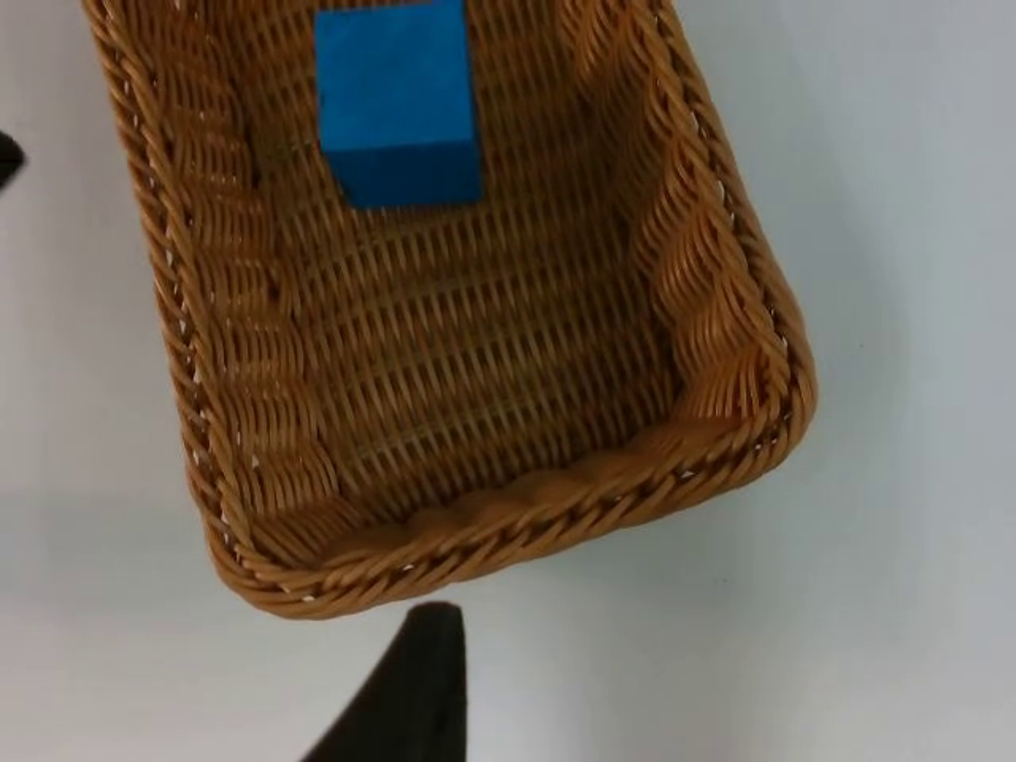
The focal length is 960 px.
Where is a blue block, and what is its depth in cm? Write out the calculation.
Location: (399, 105)
Edges: (318, 115), (471, 99)
Size in pixels = sqrt((471 - 318)**2 + (115 - 99)**2) = 154 px
Real size ~ 5.0 cm
Depth = focal length * real size / size in pixels = 960 * 5.0 / 154 = 31.2 cm
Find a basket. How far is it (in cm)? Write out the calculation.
Location: (526, 515)
Edges: (161, 319), (744, 190)
Size in pixels = sqrt((744 - 161)**2 + (319 - 190)**2) = 597 px
Real size ~ 19.1 cm
Depth = focal length * real size / size in pixels = 960 * 19.1 / 597 = 30.7 cm
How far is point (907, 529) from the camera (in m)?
0.35
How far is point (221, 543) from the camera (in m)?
0.29
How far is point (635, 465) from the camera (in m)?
0.30
